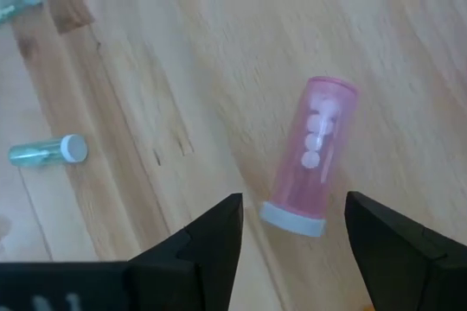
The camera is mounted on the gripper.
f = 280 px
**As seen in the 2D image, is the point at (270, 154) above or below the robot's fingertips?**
above

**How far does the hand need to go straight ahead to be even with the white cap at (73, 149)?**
154mm

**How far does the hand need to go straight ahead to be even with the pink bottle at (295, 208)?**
15mm

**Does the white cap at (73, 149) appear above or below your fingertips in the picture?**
above

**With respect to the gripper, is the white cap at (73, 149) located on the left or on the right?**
left

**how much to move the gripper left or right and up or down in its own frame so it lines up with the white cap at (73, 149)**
197mm left, then 31mm down

